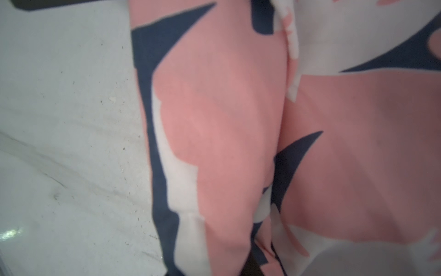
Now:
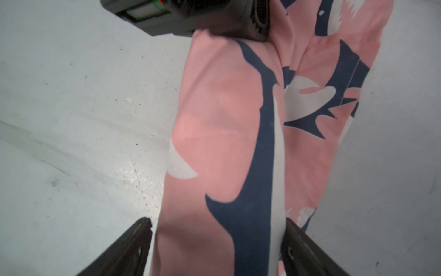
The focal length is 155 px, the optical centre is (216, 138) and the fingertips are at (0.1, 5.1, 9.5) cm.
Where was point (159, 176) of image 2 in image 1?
[148, 184]
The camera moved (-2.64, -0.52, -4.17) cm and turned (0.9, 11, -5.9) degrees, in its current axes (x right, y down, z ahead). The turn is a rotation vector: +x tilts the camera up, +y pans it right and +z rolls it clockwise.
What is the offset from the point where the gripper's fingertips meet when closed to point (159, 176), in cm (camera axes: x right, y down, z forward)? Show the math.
Match in image 1: (148, 184)
Lens distortion: small
Without the rotation = (148, 184) rotated by (-0.9, -11, 5.9) degrees = (103, 182)
Shift in x = 103 - 159 = -56 px
Pixels from centre = 103 - 216 = -113 px
Depth = (focal length * move right - pixels from centre * move ahead) / shift = (155 * (-2.64) - (-113) * (-4.17)) / (-56) = (-409.2 - 471.21) / (-56) = -880.41 / (-56) = 15.7 cm
Right of the camera ≈ -5.8 cm
Down from the camera ≈ 3.6 cm
Offset = (right, down, depth) - fingertips = (-5.8, 3.6, 15.7) - (0.1, 5.1, 9.5) = (-5.9, -1.5, 6.2) cm
Between the fingers? no
